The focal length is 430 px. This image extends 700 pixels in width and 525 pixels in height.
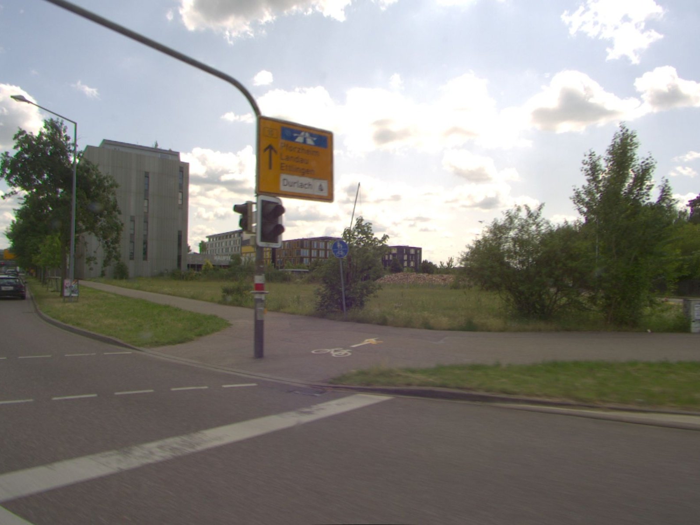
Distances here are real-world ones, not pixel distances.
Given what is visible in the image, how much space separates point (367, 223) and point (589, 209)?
780 centimetres

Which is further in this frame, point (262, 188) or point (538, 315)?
point (538, 315)

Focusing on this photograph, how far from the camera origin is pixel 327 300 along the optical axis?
1618 centimetres

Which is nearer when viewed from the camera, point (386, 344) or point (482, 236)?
point (386, 344)

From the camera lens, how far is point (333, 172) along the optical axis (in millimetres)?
9424

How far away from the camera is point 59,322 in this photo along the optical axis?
1422 centimetres

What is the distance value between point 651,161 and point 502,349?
8.78 m

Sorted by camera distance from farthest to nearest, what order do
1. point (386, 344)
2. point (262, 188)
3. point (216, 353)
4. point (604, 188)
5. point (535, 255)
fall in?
point (604, 188), point (535, 255), point (386, 344), point (216, 353), point (262, 188)

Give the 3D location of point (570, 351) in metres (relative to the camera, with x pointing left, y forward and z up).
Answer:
(-5.15, 9.84, -2.01)

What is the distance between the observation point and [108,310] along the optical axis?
17.3 meters

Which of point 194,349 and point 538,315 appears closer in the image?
point 194,349

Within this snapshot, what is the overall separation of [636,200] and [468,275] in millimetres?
6000

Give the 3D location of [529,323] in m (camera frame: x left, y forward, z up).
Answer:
(-5.77, 13.60, -1.88)

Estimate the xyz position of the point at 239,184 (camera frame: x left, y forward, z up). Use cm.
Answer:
(217, 859, 148)

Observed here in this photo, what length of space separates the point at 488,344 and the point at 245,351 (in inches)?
229

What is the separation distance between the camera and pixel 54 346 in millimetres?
9731

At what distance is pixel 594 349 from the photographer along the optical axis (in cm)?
1015

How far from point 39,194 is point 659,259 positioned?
3031 centimetres

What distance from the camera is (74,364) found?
7.87m

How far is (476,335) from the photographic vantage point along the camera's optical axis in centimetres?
1184

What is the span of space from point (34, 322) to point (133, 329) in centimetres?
518

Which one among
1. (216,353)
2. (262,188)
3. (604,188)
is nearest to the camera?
(262,188)

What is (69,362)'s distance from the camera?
7.88m
